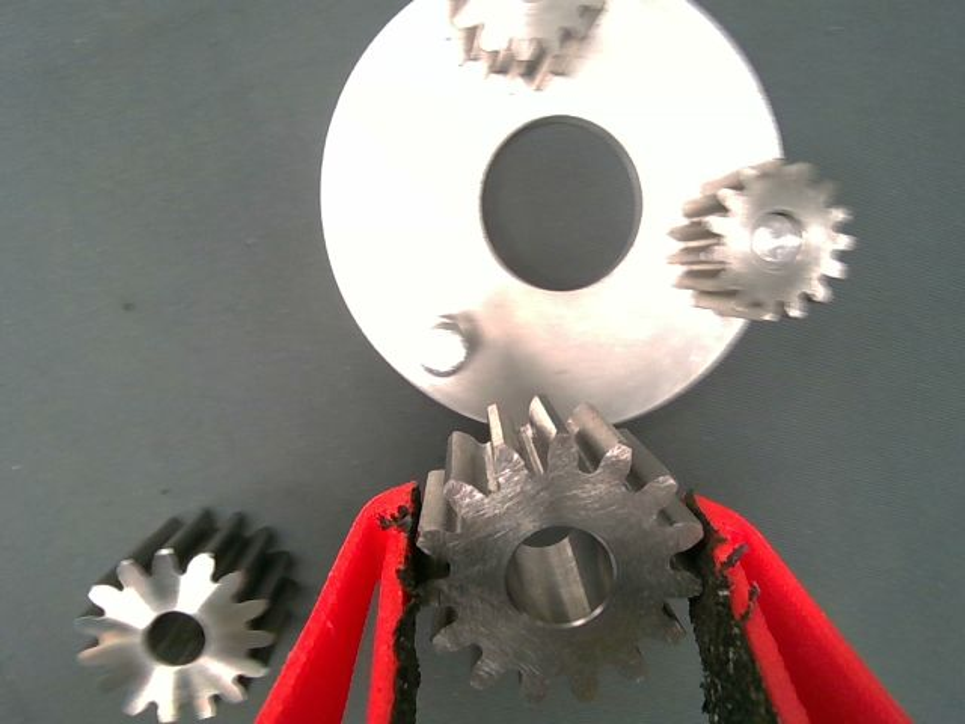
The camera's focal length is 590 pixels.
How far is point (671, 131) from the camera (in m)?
0.176
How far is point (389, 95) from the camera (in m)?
0.166
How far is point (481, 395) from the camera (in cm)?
18.3
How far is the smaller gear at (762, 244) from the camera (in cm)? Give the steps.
Real span: about 4.2 cm
Edge pixels: (741, 171), (783, 316)
Span in the image = sqrt((783 - 741)^2 + (316 - 171)^2) = 151 px
Distance from the camera = focal length * real span / span in the image = 590 * 4.2 / 151 = 16.4 cm
